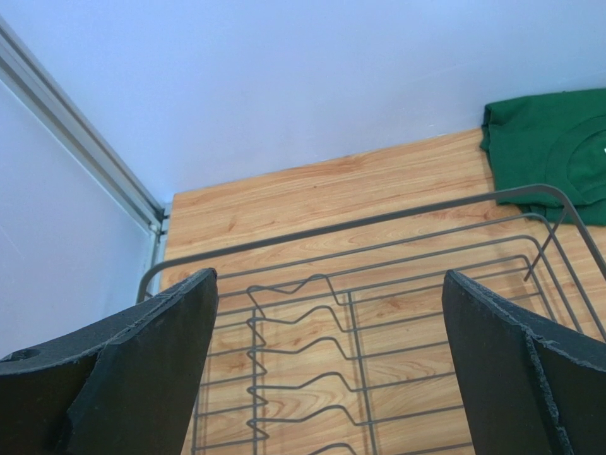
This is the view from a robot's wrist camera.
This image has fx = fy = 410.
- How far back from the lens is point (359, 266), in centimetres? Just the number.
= 48.9
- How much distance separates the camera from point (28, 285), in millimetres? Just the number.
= 423
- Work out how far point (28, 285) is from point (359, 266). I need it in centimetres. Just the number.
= 34.7
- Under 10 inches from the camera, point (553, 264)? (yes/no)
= no
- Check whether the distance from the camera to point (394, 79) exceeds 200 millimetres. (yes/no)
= yes
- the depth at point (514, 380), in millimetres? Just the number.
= 88
